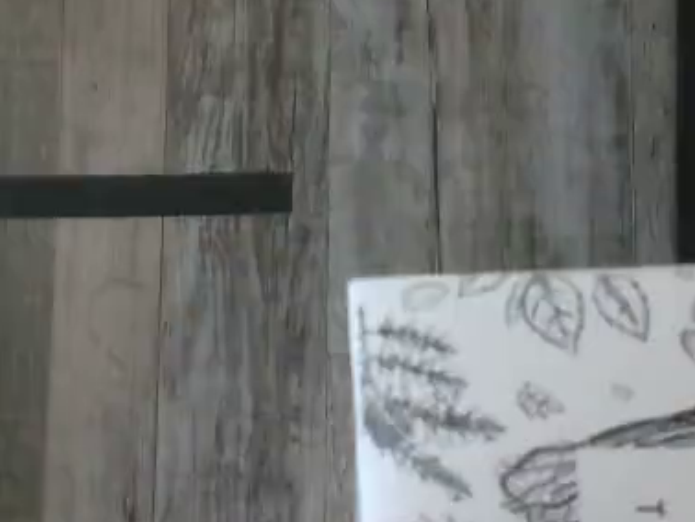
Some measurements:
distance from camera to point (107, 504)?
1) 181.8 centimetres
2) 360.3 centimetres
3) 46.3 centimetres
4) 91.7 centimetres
3
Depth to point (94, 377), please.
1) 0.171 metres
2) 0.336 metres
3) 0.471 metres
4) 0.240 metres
3
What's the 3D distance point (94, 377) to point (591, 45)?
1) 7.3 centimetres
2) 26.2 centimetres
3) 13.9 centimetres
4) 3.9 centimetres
2
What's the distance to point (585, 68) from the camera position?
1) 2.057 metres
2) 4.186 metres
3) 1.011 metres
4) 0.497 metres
4
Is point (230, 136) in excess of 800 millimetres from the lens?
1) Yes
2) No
2
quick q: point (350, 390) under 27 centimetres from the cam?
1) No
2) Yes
1
